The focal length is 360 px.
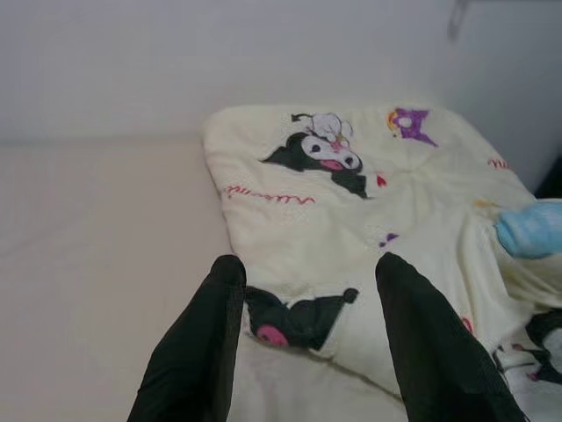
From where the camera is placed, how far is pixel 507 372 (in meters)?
0.370

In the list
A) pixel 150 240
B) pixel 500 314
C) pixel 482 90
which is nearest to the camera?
pixel 500 314

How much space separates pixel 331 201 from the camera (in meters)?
0.562

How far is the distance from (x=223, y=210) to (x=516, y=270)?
1.307 feet

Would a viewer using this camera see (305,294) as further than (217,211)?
No

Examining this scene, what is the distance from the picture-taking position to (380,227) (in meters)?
0.519

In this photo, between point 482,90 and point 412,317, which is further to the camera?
point 482,90

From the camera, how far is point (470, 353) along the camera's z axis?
66 mm

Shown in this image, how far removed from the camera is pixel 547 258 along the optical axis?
38.5 cm

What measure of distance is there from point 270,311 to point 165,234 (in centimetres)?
24.1

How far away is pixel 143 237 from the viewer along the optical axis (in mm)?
547

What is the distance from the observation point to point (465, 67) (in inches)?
32.32

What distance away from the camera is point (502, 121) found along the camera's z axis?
0.933 metres

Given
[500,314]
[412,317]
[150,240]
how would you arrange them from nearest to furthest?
[412,317] → [500,314] → [150,240]

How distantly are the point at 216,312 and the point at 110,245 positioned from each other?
518mm

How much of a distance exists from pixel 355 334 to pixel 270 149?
1.263ft

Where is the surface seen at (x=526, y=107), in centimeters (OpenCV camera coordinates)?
(61.9, -26.0, 91.7)

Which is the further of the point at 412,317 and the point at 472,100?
the point at 472,100

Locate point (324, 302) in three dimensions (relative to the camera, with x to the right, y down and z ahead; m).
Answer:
(0.044, 0.099, 0.385)

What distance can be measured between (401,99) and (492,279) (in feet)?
1.786

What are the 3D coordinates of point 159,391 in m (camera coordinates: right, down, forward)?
(-0.021, 0.031, 0.062)

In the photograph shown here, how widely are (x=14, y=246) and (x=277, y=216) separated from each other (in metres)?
0.382

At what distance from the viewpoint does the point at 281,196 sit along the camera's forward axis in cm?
56.0
